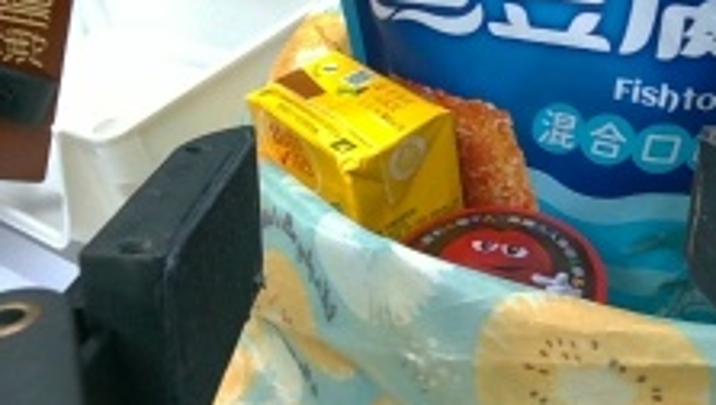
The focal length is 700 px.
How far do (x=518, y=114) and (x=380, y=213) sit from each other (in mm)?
53

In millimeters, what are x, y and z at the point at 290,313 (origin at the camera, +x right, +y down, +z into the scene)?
(-17, 29, 192)

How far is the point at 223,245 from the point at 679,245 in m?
0.17

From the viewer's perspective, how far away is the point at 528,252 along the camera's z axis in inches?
8.17

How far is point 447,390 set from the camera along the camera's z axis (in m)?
0.16

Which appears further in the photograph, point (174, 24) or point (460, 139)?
point (174, 24)

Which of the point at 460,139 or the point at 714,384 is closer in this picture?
the point at 714,384

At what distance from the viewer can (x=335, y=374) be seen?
21.1 centimetres

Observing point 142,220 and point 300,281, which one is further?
point 300,281

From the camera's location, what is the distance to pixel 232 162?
92mm

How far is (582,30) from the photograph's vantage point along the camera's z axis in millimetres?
193

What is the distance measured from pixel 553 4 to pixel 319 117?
0.262ft

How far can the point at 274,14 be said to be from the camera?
455 millimetres

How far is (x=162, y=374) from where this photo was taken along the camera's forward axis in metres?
0.07

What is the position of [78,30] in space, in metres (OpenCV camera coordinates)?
(-0.223, -0.139, 0.565)

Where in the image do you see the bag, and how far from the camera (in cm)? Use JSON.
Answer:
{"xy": [505, 387], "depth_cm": 15.4}

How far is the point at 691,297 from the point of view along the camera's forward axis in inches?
8.59

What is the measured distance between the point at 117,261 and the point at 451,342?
0.10 m
